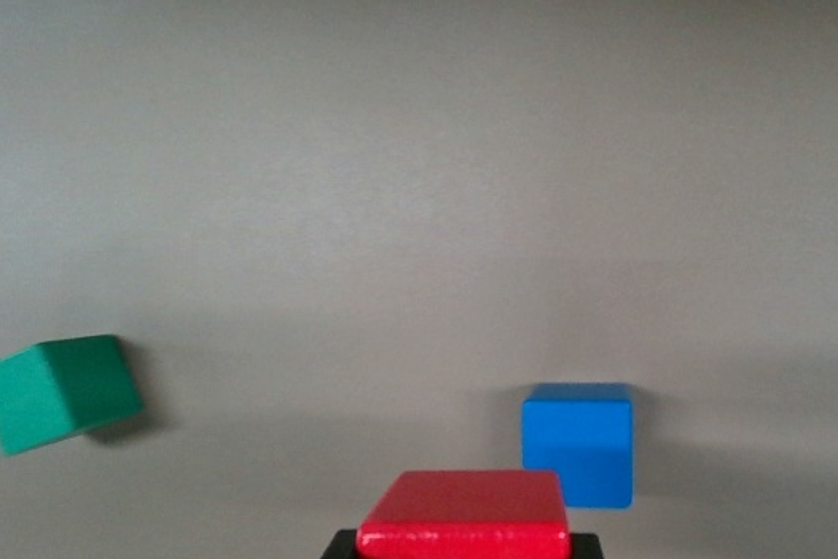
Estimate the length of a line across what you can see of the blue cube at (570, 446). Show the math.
Physical size ~ 4.9 cm
Endpoints: (521, 446), (633, 446)
Size in the image = 633 - 521 = 112 px
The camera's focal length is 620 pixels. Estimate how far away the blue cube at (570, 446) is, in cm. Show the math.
Depth = focal length * physical size / size in the image = 620 * 4.9 / 112 = 27.1 cm
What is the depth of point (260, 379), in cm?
34.9
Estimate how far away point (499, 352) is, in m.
0.325
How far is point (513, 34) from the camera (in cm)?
30.8
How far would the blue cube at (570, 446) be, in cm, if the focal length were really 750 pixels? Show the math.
Depth = focal length * physical size / size in the image = 750 * 4.9 / 112 = 32.8 cm
